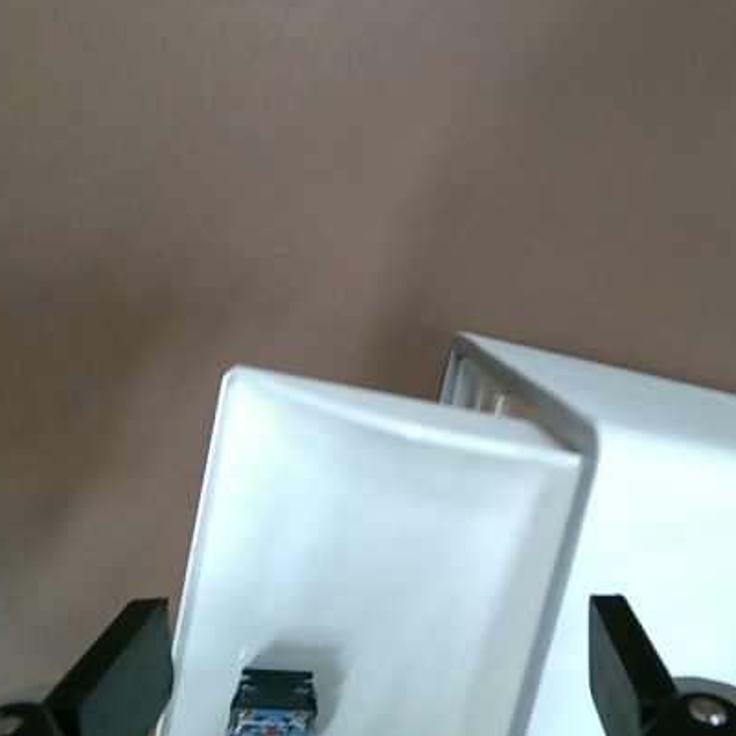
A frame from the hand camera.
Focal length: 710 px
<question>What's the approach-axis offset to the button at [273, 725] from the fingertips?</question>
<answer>4.7 in</answer>
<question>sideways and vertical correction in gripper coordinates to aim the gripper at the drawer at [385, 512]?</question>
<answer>left: 0.2 in, then down: 1.2 in</answer>
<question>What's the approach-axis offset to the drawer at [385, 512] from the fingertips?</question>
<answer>5.8 in</answer>
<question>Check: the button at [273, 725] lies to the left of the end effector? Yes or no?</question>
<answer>yes</answer>
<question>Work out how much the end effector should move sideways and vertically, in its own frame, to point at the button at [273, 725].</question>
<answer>left: 2.0 in, then down: 4.4 in</answer>
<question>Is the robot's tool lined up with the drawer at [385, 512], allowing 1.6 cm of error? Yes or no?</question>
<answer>no</answer>
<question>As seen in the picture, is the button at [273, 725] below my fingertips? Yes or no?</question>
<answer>yes</answer>
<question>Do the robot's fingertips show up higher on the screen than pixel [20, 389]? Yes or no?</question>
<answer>no</answer>
